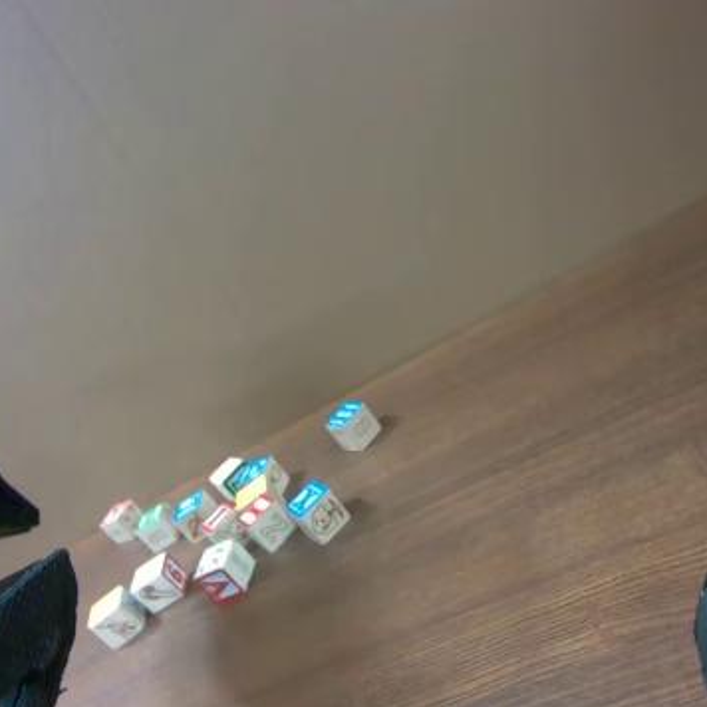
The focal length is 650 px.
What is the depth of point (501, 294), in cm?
62.0
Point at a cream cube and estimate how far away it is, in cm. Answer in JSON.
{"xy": [223, 574], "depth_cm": 46.5}
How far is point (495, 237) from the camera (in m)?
0.595
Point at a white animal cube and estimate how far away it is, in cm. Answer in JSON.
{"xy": [118, 614], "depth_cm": 50.5}
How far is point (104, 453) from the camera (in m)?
0.712
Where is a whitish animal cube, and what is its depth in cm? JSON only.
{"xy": [316, 507], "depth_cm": 45.9}
